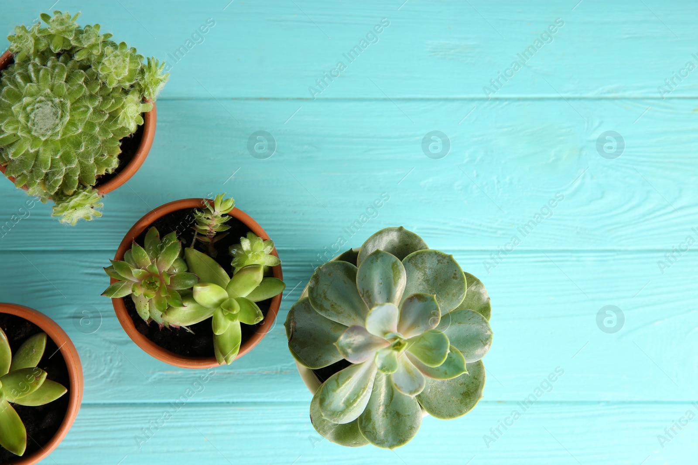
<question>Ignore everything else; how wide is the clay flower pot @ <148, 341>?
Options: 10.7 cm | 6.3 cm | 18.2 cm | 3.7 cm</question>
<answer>10.7 cm</answer>
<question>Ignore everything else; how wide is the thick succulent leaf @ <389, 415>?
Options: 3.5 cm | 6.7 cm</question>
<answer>3.5 cm</answer>
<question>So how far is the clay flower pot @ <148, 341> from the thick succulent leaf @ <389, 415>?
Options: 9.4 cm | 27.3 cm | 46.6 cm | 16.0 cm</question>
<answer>16.0 cm</answer>
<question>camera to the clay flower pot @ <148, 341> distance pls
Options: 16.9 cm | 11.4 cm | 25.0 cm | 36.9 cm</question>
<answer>36.9 cm</answer>
